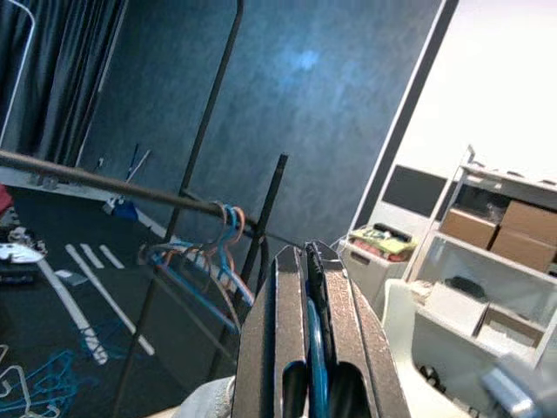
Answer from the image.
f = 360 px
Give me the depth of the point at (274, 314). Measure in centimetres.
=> 7.6cm
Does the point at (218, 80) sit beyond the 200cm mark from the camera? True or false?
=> false
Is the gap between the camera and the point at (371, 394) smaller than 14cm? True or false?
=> true
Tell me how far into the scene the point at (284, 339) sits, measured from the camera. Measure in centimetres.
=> 7.0cm
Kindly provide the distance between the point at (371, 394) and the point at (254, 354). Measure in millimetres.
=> 23mm
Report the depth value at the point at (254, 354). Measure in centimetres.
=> 7.0cm
